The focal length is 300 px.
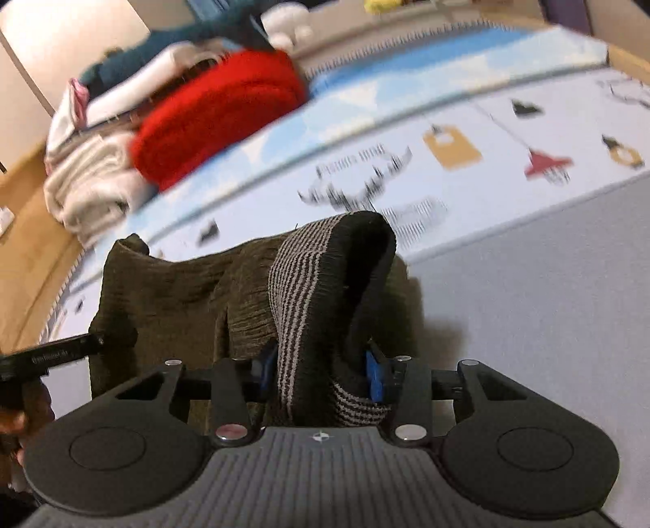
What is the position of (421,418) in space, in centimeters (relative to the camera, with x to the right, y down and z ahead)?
(2.3, 3.4, 6.2)

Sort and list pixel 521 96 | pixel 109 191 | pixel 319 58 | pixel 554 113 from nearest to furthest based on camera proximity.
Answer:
pixel 554 113, pixel 521 96, pixel 109 191, pixel 319 58

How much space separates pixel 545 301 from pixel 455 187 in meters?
0.189

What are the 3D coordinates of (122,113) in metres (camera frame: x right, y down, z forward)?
(-0.687, -0.547, 0.773)

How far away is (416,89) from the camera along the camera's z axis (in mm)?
557

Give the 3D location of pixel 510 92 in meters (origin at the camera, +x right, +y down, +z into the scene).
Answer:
(0.357, -0.341, 0.420)

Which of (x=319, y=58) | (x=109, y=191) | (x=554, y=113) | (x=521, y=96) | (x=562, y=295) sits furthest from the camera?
(x=319, y=58)

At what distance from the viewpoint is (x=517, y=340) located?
0.661 feet

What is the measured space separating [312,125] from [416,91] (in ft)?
0.840

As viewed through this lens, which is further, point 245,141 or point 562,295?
point 245,141

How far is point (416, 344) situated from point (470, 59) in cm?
76.0

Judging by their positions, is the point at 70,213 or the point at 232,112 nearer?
the point at 232,112

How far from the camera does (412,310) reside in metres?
0.267

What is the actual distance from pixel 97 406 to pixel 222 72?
3.004 ft

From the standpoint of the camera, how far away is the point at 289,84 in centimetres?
72.3

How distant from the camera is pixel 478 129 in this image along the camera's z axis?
39.4 cm

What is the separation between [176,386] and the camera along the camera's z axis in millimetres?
74

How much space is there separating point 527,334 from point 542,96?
1.543 feet

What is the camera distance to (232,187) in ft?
2.077

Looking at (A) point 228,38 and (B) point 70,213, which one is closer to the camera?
(A) point 228,38

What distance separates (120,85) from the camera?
0.753 m

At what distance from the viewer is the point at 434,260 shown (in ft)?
0.956

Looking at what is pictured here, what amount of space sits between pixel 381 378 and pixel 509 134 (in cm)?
44.1
